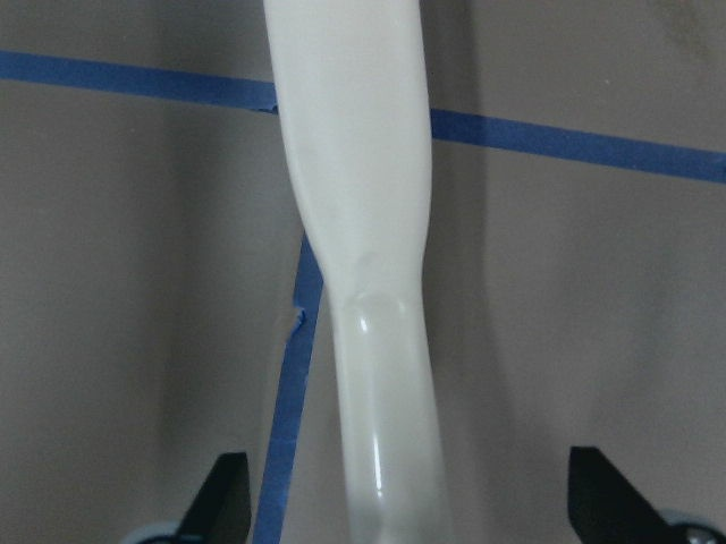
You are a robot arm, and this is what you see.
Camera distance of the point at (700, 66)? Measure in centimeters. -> 17.4 centimetres
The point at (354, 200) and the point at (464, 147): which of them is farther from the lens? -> the point at (464, 147)
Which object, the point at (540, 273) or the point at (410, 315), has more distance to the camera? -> the point at (540, 273)
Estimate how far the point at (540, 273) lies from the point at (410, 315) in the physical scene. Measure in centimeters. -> 6.7 centimetres
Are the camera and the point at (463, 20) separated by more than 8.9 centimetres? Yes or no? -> yes
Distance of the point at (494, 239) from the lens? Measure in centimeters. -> 18.1 centimetres
